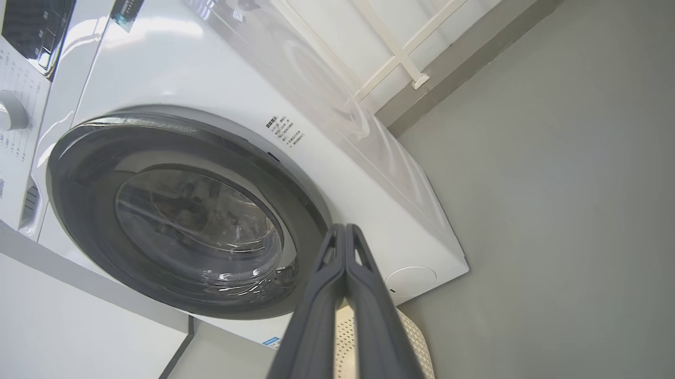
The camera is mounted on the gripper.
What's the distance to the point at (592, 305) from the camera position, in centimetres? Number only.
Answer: 34.6
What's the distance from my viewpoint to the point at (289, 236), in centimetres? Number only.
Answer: 40.6
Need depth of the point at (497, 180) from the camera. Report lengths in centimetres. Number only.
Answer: 60.9
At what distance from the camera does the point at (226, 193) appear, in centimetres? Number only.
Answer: 44.2
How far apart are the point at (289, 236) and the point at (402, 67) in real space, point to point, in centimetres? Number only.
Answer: 90.7
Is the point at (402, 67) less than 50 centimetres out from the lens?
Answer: no
